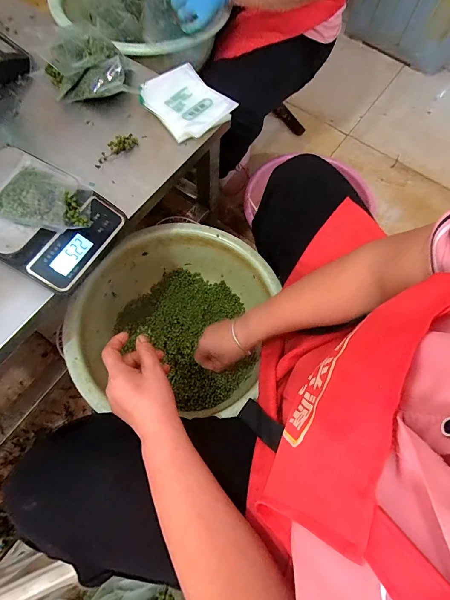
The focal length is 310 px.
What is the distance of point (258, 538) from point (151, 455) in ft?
0.43

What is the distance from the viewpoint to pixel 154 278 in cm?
69.7

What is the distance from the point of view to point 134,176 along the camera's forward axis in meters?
0.51

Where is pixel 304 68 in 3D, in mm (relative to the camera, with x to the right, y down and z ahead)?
(213, -619, 835)

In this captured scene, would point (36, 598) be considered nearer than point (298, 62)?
Yes

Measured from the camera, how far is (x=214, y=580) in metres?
0.26

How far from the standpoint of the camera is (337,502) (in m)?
0.21

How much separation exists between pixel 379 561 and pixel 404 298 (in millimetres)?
177

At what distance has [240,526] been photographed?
0.30m

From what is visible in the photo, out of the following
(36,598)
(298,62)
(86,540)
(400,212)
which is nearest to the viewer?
(86,540)

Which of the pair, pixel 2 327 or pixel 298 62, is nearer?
pixel 2 327

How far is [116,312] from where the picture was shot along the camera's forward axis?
654mm

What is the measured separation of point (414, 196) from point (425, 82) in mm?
586

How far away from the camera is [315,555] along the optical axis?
201 mm

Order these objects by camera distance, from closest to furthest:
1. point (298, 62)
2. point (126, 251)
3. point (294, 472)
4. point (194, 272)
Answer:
point (294, 472)
point (126, 251)
point (194, 272)
point (298, 62)

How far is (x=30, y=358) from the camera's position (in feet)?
2.78

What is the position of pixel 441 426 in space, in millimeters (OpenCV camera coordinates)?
(126, 74, 182)

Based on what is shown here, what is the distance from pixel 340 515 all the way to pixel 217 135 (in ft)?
1.93

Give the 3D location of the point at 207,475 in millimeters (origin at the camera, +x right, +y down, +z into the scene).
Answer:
(-18, 180, 321)

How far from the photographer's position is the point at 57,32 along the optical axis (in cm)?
51.5

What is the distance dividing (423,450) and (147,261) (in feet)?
1.90

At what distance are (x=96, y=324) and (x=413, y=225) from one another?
1.06 m

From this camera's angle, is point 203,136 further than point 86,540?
Yes
